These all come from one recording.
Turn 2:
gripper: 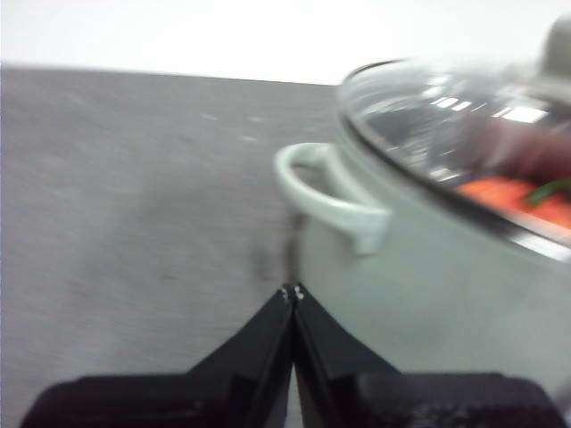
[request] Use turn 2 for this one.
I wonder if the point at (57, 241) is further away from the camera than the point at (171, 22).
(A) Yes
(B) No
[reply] B
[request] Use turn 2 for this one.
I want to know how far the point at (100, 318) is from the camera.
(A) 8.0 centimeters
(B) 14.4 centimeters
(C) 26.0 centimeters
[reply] C
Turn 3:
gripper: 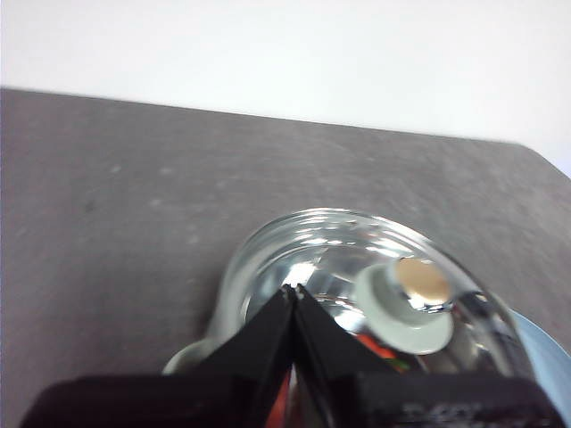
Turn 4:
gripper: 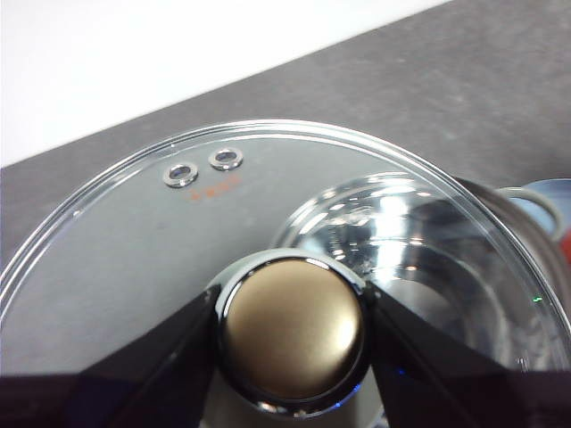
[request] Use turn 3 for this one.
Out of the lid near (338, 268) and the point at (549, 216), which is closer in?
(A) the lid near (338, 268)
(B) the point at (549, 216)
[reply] A
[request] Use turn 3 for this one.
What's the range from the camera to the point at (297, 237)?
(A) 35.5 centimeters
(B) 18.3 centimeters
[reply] A
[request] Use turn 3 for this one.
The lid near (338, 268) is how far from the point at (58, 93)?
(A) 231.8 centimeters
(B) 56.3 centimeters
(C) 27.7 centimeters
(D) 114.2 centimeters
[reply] B
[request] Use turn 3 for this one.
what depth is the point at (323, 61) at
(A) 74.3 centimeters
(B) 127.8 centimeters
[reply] A
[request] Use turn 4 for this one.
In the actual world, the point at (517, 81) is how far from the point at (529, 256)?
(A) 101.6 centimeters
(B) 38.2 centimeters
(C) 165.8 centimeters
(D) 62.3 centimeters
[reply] D
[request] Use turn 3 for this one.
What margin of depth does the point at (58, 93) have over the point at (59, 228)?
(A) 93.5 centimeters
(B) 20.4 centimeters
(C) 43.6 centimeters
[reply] B
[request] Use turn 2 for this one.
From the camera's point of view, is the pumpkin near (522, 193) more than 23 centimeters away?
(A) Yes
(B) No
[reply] A
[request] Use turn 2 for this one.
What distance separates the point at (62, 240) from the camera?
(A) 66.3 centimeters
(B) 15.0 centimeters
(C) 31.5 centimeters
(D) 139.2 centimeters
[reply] C
